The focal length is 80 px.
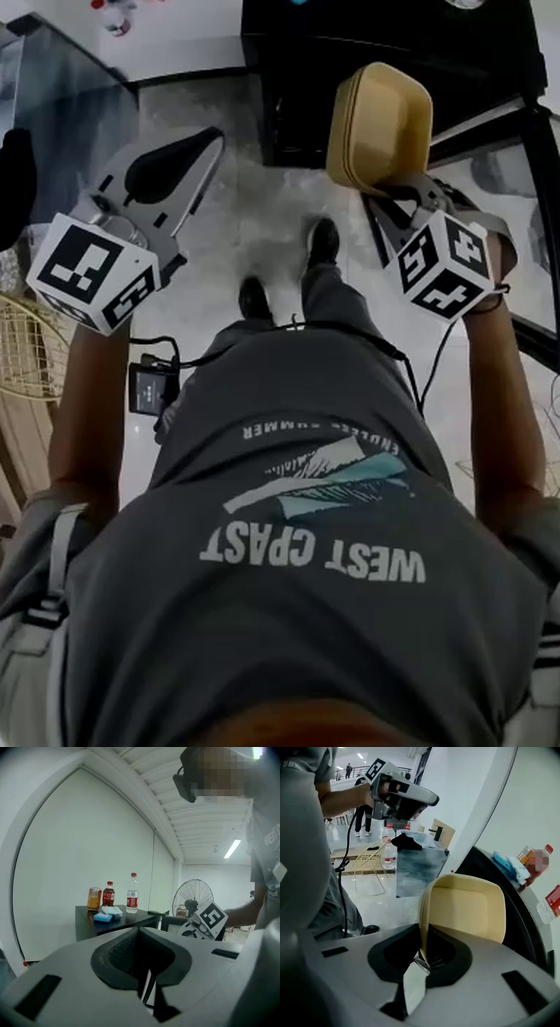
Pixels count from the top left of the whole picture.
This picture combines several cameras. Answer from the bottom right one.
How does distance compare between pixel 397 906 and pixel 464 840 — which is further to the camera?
pixel 397 906

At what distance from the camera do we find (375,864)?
137.1 cm

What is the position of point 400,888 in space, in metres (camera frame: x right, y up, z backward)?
(-0.243, -0.018, -1.053)

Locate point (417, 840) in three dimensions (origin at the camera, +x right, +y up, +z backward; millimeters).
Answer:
(-36, 619, -1009)

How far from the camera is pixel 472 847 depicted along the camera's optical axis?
199 millimetres

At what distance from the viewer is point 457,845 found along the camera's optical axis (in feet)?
2.360

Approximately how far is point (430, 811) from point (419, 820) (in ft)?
1.733

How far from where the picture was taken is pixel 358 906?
3.286 feet

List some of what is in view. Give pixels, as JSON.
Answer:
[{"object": "container", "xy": [466, 906]}]

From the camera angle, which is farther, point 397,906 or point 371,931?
point 397,906

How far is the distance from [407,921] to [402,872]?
629 millimetres

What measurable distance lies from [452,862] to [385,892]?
3.383 ft

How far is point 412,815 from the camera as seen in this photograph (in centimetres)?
18.0

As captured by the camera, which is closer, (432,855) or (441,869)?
(432,855)

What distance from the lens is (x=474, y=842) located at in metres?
0.703

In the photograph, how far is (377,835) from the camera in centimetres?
180.9

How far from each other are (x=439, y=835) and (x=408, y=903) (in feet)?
3.186

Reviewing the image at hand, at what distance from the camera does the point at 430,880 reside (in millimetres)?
1067
